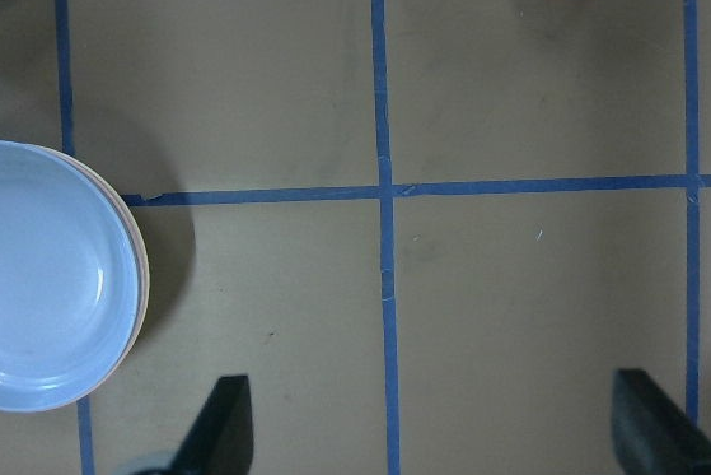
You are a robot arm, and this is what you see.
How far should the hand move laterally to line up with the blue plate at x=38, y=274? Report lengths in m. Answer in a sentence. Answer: Laterally, the blue plate at x=38, y=274 lies away from the gripper tips by 0.283 meters to the left.
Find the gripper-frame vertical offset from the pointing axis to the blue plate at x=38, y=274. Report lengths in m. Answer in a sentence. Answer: The gripper's vertical error to the blue plate at x=38, y=274, expressed in its own frame, is 0.049 meters down.
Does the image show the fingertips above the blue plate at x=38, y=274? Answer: No.
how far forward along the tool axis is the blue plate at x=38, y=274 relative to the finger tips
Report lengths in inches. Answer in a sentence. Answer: In the gripper's forward direction, the gap from the tips to the blue plate at x=38, y=274 measures 11.6 inches.
